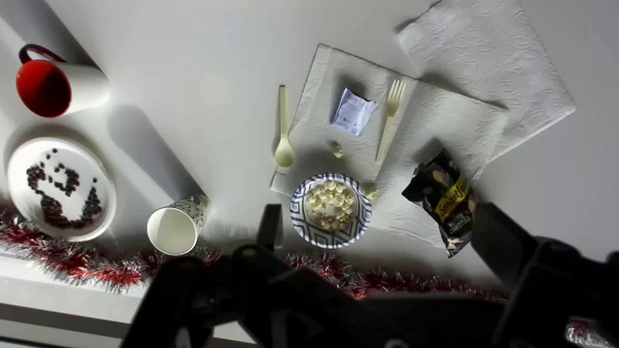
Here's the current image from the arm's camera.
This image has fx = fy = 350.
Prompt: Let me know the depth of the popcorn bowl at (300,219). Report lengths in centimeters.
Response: ~66.5 cm

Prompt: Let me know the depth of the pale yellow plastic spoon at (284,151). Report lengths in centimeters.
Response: ~65.7 cm

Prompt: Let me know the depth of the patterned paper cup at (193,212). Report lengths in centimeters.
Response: ~62.1 cm

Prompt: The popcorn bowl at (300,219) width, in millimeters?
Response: ~145 mm

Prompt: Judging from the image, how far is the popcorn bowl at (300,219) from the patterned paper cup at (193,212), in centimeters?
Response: ~19.1 cm

